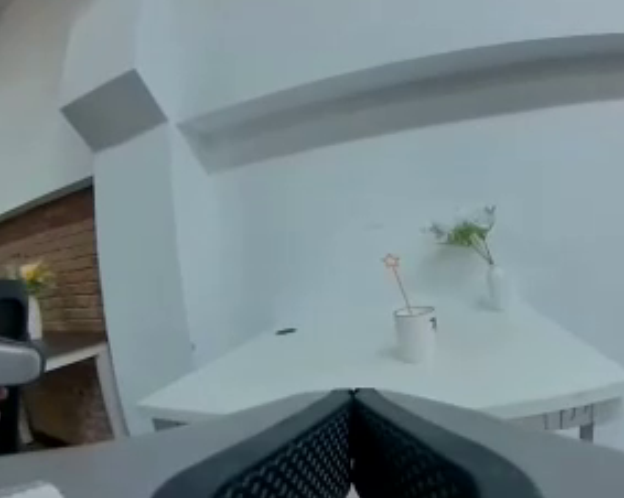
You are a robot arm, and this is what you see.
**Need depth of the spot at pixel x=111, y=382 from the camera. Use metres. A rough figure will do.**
1.38 metres

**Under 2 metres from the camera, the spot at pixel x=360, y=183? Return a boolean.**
true

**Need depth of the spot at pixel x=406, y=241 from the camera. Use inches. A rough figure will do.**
39 inches

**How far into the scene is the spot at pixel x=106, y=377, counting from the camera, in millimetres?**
1378 millimetres

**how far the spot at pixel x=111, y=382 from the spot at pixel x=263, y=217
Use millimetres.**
1065 millimetres

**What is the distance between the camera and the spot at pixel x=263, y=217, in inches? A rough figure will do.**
45 inches

